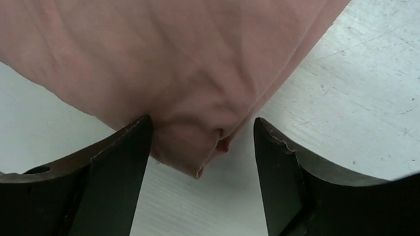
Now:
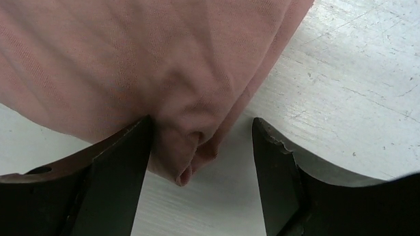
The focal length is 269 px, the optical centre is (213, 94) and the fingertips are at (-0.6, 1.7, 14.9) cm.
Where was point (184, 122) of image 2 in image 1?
[208, 119]
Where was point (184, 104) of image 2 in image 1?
[206, 101]
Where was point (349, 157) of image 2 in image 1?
[349, 165]
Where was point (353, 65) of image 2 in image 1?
[362, 82]
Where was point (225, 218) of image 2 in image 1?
[230, 208]
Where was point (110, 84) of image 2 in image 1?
[134, 75]
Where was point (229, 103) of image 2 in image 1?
[250, 104]
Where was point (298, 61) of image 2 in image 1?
[313, 73]
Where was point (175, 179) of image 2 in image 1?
[194, 172]
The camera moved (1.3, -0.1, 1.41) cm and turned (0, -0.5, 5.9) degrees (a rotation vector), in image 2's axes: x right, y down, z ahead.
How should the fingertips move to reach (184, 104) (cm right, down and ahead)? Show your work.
Match in image 1: (206, 101)
Lens distortion: small
Corrected for the turn = (206, 101) rotated by (0, 0.5, -5.9) degrees = (209, 102)
Shift in x = 209 - 184 = 25 px
Pixels from centre = 209 - 213 = -4 px
Depth = (focal length × move right - pixels from centre × move ahead) / shift = (269 × 1.3 - (-4) × 1.41) / 25 = (349.7 - (-5.64)) / 25 = 355.34 / 25 = 14.2 cm
Right of the camera = (x - centre x) × depth / focal length = (184 - 213) × 14.2 / 269 = -1.5 cm
Down from the camera = (y - centre y) × depth / focal length = (104 - 94) × 14.2 / 269 = 0.5 cm
Offset = (right, down, depth) - fingertips = (-1.5, 0.5, 14.2) - (-0.6, 1.7, 14.9) = (-0.9, -1.2, -0.7) cm
Between the fingers? maybe
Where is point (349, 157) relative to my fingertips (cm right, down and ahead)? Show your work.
Match in image 1: (349, 165)
Lens distortion: small
Corrected for the turn = (349, 165) rotated by (0, 0.5, -5.9) degrees = (359, 151)
Shift in x = 359 - 349 = 10 px
Pixels from centre = 359 - 213 = 146 px
Depth = (focal length × move right - pixels from centre × move ahead) / shift = (269 × 1.3 - 146 × 1.41) / 10 = (349.7 - 205.86) / 10 = 143.84 / 10 = 14.4 cm
Right of the camera = (x - centre x) × depth / focal length = (349 - 213) × 14.4 / 269 = 7.3 cm
Down from the camera = (y - centre y) × depth / focal length = (157 - 94) × 14.4 / 269 = 3.4 cm
Offset = (right, down, depth) - fingertips = (7.3, 3.4, 14.4) - (-0.6, 1.7, 14.9) = (7.9, 1.7, -0.5) cm
Between the fingers? no
